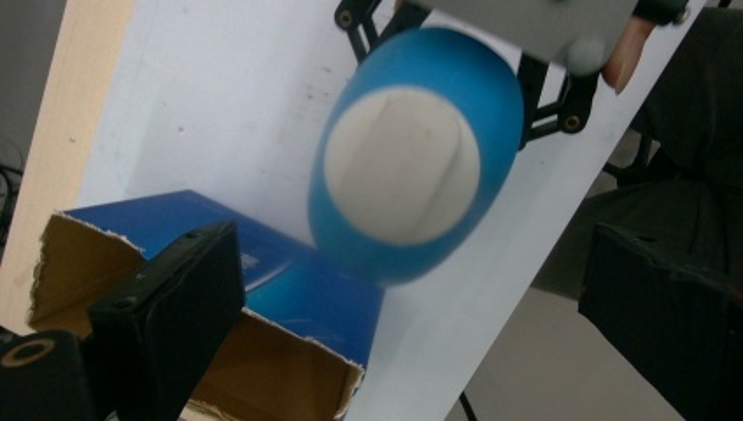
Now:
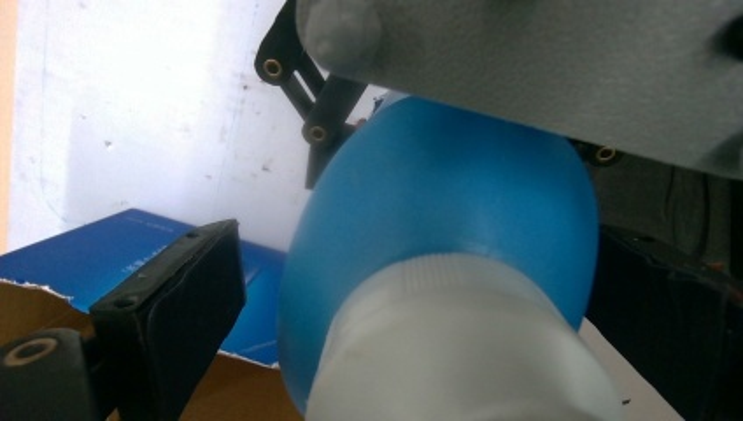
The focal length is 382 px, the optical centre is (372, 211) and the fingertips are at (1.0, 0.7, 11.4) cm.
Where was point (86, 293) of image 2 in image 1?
[152, 249]
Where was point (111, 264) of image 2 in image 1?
[169, 229]
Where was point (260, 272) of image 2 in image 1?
[292, 265]
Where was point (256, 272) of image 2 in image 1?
[288, 265]
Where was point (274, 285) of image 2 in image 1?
[306, 276]
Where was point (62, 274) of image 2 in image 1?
[134, 230]
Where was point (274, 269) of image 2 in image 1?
[305, 261]
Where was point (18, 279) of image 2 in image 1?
[102, 227]
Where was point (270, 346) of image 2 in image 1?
[306, 323]
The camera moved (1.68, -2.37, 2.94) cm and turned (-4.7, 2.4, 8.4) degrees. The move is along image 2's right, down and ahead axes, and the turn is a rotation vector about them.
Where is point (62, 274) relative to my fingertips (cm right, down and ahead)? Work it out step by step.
In image 1: (134, 230)
Lens distortion: small
Corrected for the turn = (134, 230) rotated by (4.7, -2.4, -8.4) degrees = (116, 235)
Parallax in x = 116 − 62 = 54 px
Pixels from centre = 116 − 372 = -256 px
Depth = (focal length × move right − pixels from centre × move ahead) / parallax = (382 × 1.68 − (-256) × 2.94) / 54 = (641.76 − (-752.64)) / 54 = 1394.4 / 54 = 25.8 cm
Right of the camera ≈ -21.2 cm
Down from the camera ≈ 4.3 cm
From the fingertips = (right, down, depth) − fingertips = (-21.2, 4.3, 25.8) − (1.0, 0.7, 11.4) = (-22.2, 3.6, 14.4) cm
Between the fingers? no
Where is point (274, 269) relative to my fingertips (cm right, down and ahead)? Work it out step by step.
In image 1: (305, 261)
Lens distortion: small
Corrected for the turn = (305, 261) rotated by (4.7, -2.4, -8.4) degrees = (295, 240)
Parallax in y = 240 − 269 = -29 px
Pixels from centre = 240 − 211 = 29 px
Depth = (focal length × move down − pixels from centre × move ahead) / parallax = (382 × (-2.37) − 29 × 2.94) / (-29) = (-905.34 − 85.26) / (-29) = -990.6 / (-29) = 34.2 cm
Right of the camera = (x − centre x) × depth / focal length = (274 − 372) × 34.2 / 382 = -8.8 cm
Down from the camera = (y − centre y) × depth / focal length = (269 − 211) × 34.2 / 382 = 5.2 cm
From the fingertips = (right, down, depth) − fingertips = (-8.8, 5.2, 34.2) − (1.0, 0.7, 11.4) = (-9.8, 4.5, 22.8) cm
Between the fingers? no
